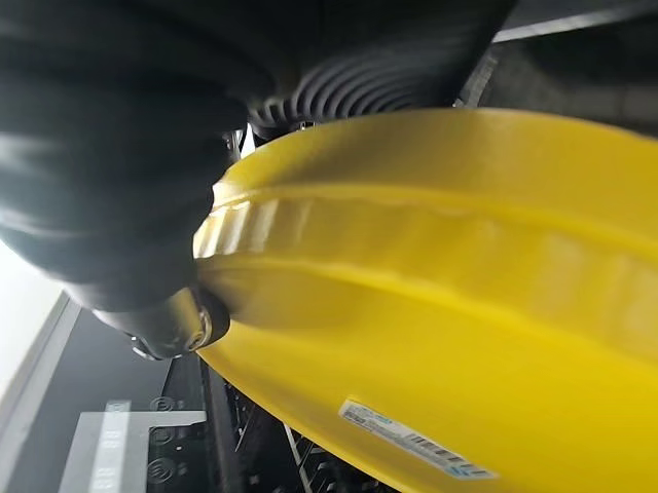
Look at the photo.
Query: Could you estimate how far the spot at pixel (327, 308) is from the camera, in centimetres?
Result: 10.0
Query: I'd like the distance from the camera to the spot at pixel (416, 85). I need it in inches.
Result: 2.7
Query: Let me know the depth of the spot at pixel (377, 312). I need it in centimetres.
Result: 9.4
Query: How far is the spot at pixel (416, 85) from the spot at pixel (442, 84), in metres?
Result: 0.006
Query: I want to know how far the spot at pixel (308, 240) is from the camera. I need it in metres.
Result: 0.068
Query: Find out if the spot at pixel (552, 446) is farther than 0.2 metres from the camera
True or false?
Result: False
